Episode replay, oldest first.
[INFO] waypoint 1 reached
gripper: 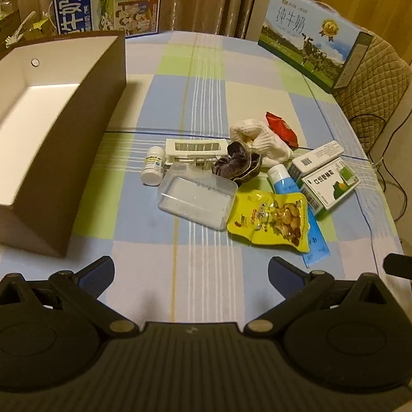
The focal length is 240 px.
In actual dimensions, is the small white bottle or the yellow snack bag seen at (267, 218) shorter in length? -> The small white bottle.
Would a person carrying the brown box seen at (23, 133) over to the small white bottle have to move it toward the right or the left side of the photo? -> Right.
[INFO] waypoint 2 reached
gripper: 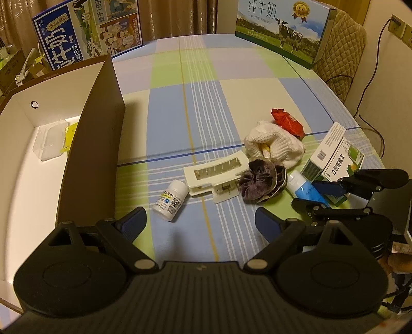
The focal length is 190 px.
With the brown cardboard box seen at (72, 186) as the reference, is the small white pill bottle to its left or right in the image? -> Right.
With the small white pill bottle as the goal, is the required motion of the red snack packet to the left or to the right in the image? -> Left.
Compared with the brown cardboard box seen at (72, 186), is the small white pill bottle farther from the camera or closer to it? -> Farther.
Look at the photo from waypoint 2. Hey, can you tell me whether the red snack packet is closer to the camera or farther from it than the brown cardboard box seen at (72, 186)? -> Farther.
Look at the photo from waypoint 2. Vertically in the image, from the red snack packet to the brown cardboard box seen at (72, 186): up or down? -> Down.
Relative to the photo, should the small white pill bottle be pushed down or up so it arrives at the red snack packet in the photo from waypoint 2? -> Up.
